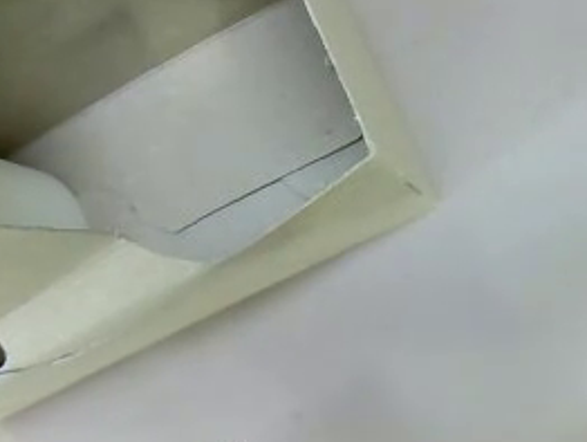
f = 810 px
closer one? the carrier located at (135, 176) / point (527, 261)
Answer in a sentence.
Pretty sure it's point (527, 261).
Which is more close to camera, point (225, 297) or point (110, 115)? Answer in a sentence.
The nearer one is point (225, 297).
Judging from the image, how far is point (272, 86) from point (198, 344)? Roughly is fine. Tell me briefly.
~84 mm
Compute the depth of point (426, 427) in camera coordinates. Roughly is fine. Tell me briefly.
Estimated at 228 mm.
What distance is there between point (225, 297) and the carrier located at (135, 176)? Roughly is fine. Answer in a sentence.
I'd say 66 mm.
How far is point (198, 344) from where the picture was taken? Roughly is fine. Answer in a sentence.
Its depth is about 254 mm.
